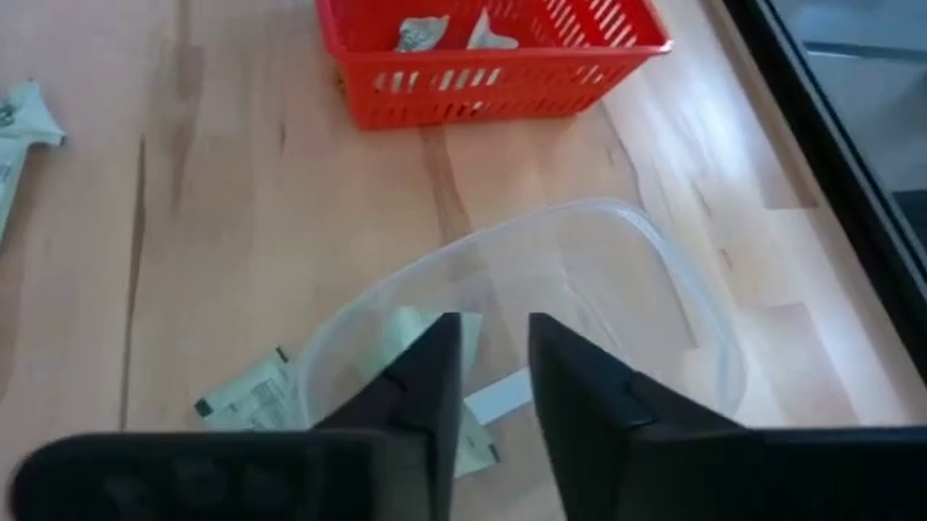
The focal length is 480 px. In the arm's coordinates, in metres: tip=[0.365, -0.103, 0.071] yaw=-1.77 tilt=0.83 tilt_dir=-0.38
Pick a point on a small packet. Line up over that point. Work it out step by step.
Small packet: at (31, 128)
Spot straight below the gripper: (446, 398)
Gap right in the picture ≈ -0.163 m
Gap up in the picture ≈ 0.090 m
Picture right, in the arm's axes = (cos(yaw), sin(yaw)) = (cos(-1.77), sin(-1.77)) = (-0.198, -0.980)
Picture up, in the arm's axes = (-sin(yaw), cos(yaw)) = (0.980, -0.198)
Move = gap right * picture right + gap up * picture up = -0.163 * (-0.198, -0.980) + 0.090 * (0.980, -0.198) = (0.120, 0.142) m
Target = tip + move = (0.365, -0.103) + (0.120, 0.142) = (0.485, 0.039) m
Length of the move = sqrt(0.120^2 + 0.142^2) = 0.186 m
Already lined up (within 0.02 m)? 0.186 >= 0.02, so no
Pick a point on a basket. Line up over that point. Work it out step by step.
Basket: at (590, 60)
Spot straight below the gripper: (446, 398)
Gap right in the picture ≈ 0.051 m
Gap up in the picture ≈ 0.134 m
Picture right, in the arm's axes = (cos(yaw), sin(yaw)) = (cos(-1.77), sin(-1.77)) = (-0.198, -0.980)
Picture up, in the arm's axes = (-sin(yaw), cos(yaw)) = (0.980, -0.198)
Move = gap right * picture right + gap up * picture up = 0.051 * (-0.198, -0.980) + 0.134 * (0.980, -0.198) = (0.121, -0.077) m
Target = tip + move = (0.365, -0.103) + (0.121, -0.077) = (0.486, -0.180) m
Length of the move = sqrt(0.121^2 + (-0.077)^2) = 0.143 m
Already lined up (within 0.02 m)? 0.143 >= 0.02, so no
